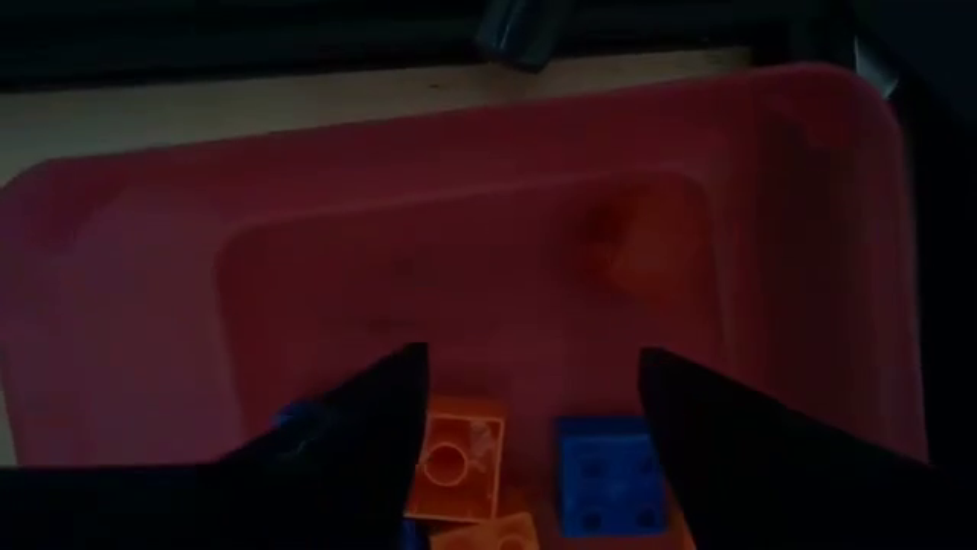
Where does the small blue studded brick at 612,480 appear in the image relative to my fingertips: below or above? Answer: below
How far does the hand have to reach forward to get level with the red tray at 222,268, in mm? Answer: 59 millimeters
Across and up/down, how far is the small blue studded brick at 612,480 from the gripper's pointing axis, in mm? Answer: right by 26 millimeters / down by 56 millimeters
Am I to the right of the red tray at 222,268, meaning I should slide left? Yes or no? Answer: yes
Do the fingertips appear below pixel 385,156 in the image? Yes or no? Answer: yes
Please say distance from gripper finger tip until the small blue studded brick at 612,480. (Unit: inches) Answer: 2.6 inches
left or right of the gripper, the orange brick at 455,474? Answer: left
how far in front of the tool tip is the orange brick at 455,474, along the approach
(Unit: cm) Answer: 1.9 centimeters
